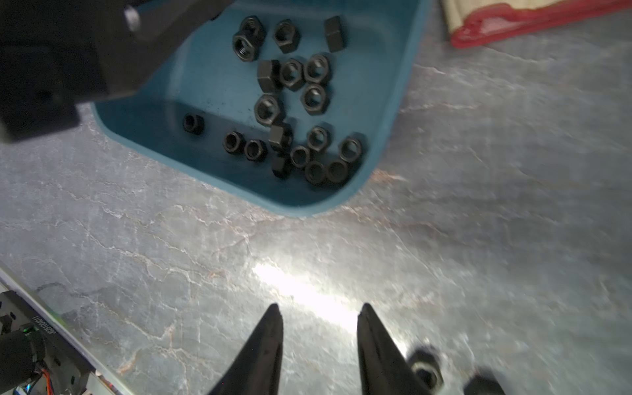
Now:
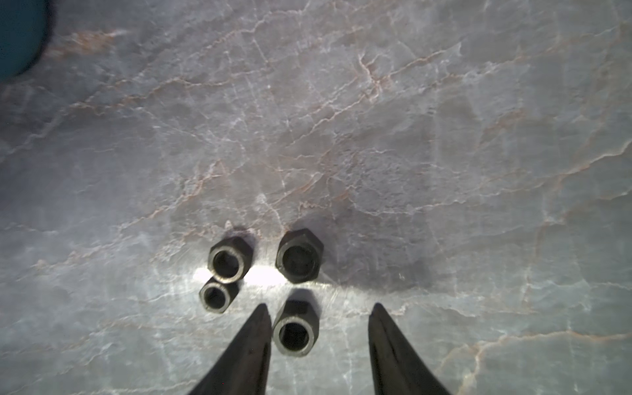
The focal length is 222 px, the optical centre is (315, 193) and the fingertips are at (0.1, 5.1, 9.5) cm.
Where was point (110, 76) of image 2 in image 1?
[380, 201]
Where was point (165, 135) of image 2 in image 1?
[403, 256]
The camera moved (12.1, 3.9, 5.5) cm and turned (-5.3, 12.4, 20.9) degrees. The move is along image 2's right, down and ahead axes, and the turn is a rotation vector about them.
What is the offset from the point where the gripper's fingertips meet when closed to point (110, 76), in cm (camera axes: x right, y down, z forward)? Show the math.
In image 1: (380, 201)
Lens distortion: small
With the camera's turn undone = (380, 201) rotated by (5.3, -12.4, -20.9) degrees = (326, 166)
Disparity in x = 326 - 110 = 216 px
Pixels from centre = 326 - 315 = 11 px
Depth = (focal length × move right - pixels from centre × move ahead) / disparity = (222 × 12.1 - 11 × 5.5) / 216 = (2686.2 - 60.5) / 216 = 2625.7 / 216 = 12.2 cm
Right of the camera ≈ -11.4 cm
Down from the camera ≈ -6.0 cm
Offset = (right, down, depth) - fingertips = (-11.4, -6.0, 12.2) - (0.1, 5.1, 9.5) = (-11.5, -11.1, 2.7) cm
Would closing now pinch that exact spot? no
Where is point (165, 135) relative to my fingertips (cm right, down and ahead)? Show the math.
In image 1: (403, 256)
Lens distortion: small
With the camera's turn undone = (403, 256) rotated by (5.3, -12.4, -20.9) degrees = (363, 207)
Disparity in x = 363 - 165 = 198 px
Pixels from centre = 363 - 315 = 48 px
Depth = (focal length × move right - pixels from centre × move ahead) / disparity = (222 × 12.1 - 48 × 5.5) / 198 = (2686.2 - 264) / 198 = 2422.2 / 198 = 12.2 cm
Right of the camera ≈ -8.3 cm
Down from the camera ≈ -3.0 cm
Offset = (right, down, depth) - fingertips = (-8.3, -3.0, 12.2) - (0.1, 5.1, 9.5) = (-8.4, -8.1, 2.7) cm
Would closing now pinch that exact spot? no
